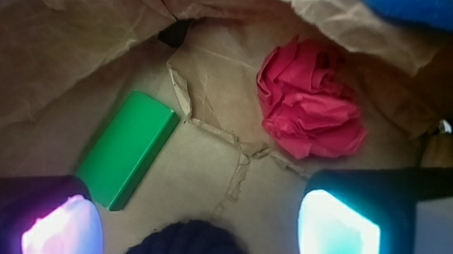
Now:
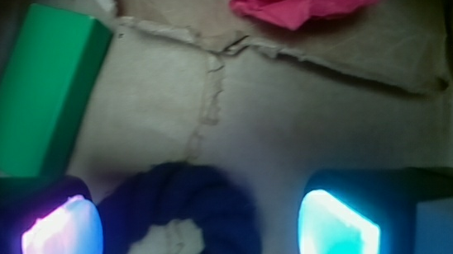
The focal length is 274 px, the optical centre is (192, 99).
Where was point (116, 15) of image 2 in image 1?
[190, 117]
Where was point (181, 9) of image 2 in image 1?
[230, 118]
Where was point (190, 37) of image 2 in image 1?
[233, 140]
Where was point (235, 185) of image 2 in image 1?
[239, 247]
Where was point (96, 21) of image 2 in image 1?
[174, 113]
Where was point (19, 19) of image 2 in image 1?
[119, 93]
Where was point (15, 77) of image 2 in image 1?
[112, 136]
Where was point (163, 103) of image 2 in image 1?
[203, 177]
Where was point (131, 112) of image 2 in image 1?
[180, 177]
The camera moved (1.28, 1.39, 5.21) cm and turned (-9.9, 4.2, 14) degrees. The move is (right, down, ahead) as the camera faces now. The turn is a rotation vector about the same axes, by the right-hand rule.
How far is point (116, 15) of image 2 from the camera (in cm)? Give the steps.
Match in image 1: (190, 117)
Lens distortion: small
Corrected for the turn = (190, 117) rotated by (9.9, -4.2, -14) degrees = (169, 72)
Parallax in y = 72 - 15 = 57 px
Pixels from centre = 72 - 99 = -27 px
Depth = (focal length · move down - pixels from centre · move ahead) / parallax = (274 · 1.39 - (-27) · 5.21) / 57 = (380.86 - (-140.67)) / 57 = 521.53 / 57 = 9.1 cm
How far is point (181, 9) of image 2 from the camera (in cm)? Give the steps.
Match in image 1: (230, 118)
Lens distortion: small
Corrected for the turn = (230, 118) rotated by (9.9, -4.2, -14) degrees = (208, 64)
Parallax in y = 64 - 9 = 55 px
Pixels from centre = 64 - 99 = -35 px
Depth = (focal length · move down - pixels from centre · move ahead) / parallax = (274 · 1.39 - (-35) · 5.21) / 55 = (380.86 - (-182.35)) / 55 = 563.21 / 55 = 10.2 cm
